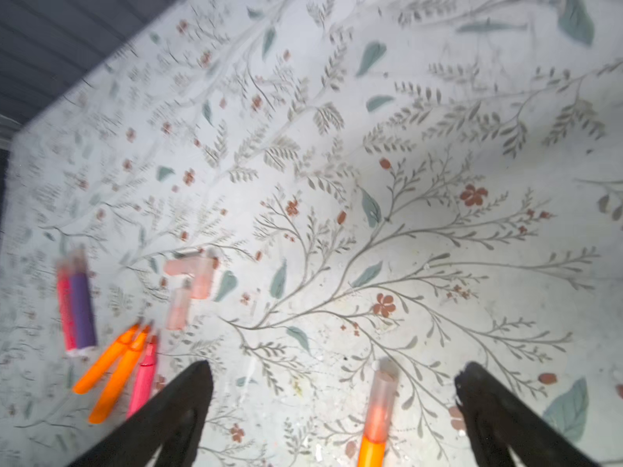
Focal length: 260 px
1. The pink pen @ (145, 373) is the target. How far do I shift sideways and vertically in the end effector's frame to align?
Left: 186 millimeters and down: 150 millimeters.
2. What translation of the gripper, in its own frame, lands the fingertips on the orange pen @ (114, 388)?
Left: 231 millimeters, down: 178 millimeters and forward: 115 millimeters.
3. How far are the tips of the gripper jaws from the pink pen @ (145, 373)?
263 millimeters.
